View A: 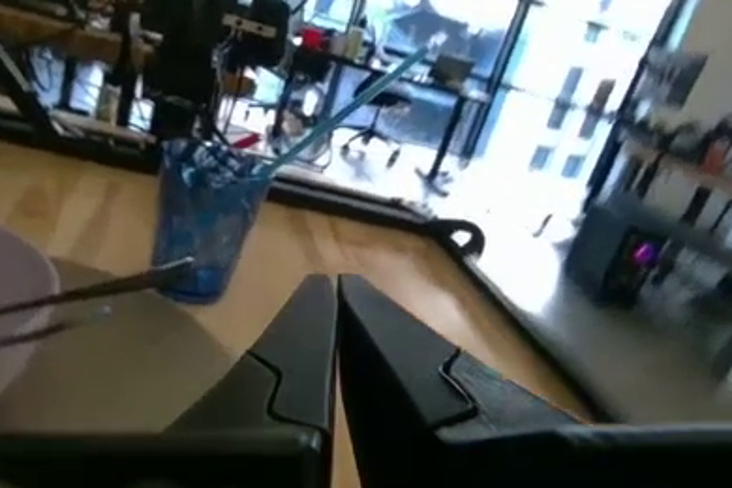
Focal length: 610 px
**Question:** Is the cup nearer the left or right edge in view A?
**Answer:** left

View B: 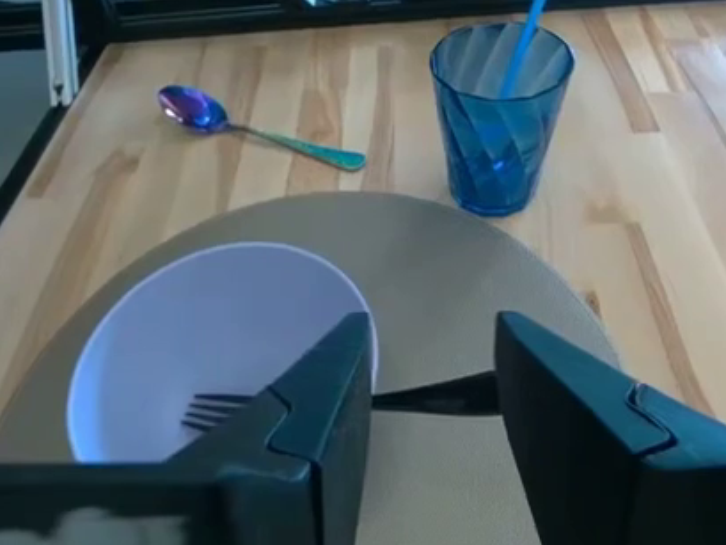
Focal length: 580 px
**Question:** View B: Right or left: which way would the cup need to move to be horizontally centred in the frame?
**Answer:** left

